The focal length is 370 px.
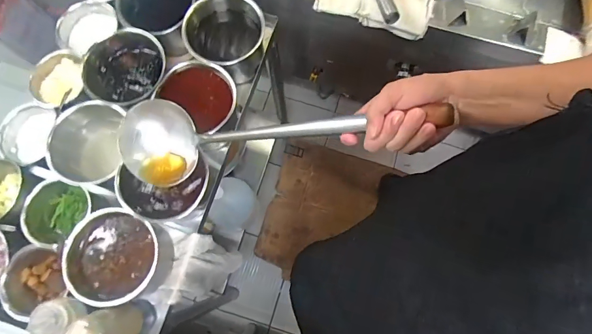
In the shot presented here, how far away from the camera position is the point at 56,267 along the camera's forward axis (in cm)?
70.1

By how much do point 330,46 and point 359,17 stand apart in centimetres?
22.2

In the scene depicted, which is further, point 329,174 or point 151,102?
point 329,174

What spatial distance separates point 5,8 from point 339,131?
1.609 meters

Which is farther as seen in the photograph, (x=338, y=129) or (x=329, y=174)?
(x=329, y=174)

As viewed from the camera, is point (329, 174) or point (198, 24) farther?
point (329, 174)

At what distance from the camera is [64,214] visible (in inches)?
28.23

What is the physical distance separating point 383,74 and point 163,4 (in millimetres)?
623

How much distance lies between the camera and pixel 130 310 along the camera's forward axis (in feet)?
2.028

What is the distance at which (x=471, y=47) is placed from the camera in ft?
2.748

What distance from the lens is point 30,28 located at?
1484 mm

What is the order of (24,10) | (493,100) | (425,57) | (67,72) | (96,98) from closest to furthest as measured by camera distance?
(493,100), (96,98), (67,72), (425,57), (24,10)

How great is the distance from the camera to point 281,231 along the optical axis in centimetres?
148.3

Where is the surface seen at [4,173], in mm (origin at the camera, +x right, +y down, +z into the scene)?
(-570, 13, 721)

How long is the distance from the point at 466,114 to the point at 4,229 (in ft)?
2.679

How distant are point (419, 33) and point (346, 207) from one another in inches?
35.57

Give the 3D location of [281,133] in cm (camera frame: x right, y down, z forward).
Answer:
(-1.9, -4.6, 50.2)

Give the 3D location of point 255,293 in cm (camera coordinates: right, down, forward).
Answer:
(-16.1, 49.9, 145.1)

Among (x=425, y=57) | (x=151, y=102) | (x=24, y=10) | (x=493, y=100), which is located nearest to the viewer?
(x=493, y=100)

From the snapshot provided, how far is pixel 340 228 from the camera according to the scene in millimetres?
1578

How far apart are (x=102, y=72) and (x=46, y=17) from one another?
1.085 meters

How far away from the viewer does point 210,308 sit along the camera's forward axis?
103.8cm

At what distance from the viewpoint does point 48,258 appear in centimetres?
69.2
